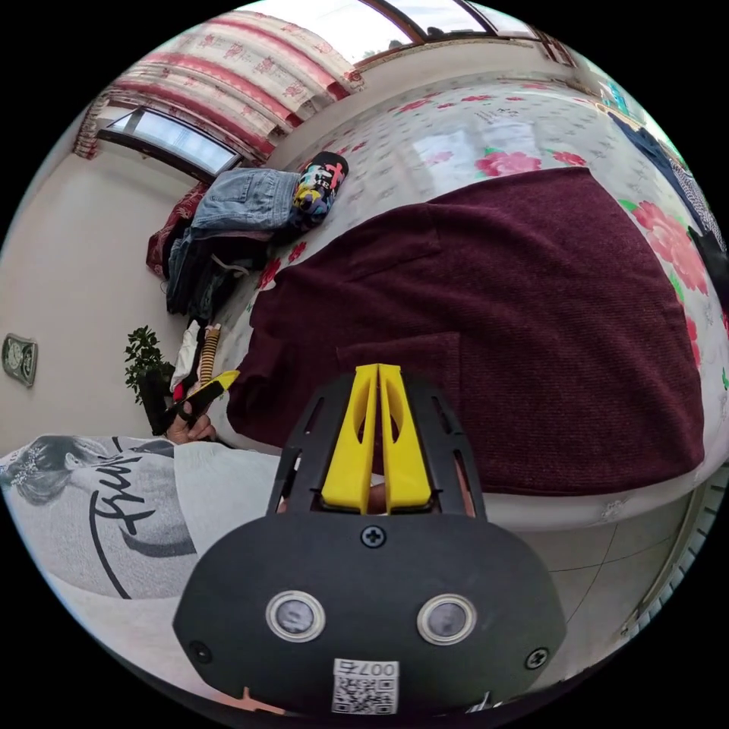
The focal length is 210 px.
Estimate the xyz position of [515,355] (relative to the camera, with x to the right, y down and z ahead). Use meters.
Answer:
(0.189, -0.022, 0.232)

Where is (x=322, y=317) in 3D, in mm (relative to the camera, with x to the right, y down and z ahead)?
(-95, -119, 450)

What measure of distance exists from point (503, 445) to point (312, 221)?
83.2 cm

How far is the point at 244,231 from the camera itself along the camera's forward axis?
0.652 meters

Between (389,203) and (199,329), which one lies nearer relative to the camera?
(389,203)

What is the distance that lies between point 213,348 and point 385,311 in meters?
1.000

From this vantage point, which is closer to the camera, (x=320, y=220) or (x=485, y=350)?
(x=485, y=350)

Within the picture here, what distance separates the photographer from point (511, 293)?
25.5cm

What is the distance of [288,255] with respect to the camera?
2.387 ft

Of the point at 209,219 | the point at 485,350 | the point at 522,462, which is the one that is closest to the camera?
the point at 522,462

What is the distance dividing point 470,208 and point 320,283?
369mm

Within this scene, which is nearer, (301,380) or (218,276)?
(301,380)

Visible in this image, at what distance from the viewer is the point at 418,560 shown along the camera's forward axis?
0.131 ft

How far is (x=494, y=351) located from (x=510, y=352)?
0.021 m

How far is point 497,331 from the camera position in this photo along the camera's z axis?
250 millimetres

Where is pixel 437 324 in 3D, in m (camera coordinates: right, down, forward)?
(0.105, -0.071, 0.301)

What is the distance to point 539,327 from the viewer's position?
0.226m

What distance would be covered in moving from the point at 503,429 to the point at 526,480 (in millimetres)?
68

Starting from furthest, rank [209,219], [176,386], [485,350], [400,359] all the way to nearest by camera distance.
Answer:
[176,386]
[209,219]
[400,359]
[485,350]

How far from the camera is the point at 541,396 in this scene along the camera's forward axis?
20.4 cm

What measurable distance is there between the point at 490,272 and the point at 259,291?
2.525 ft

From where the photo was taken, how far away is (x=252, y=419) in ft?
1.680

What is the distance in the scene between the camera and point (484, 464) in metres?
0.219
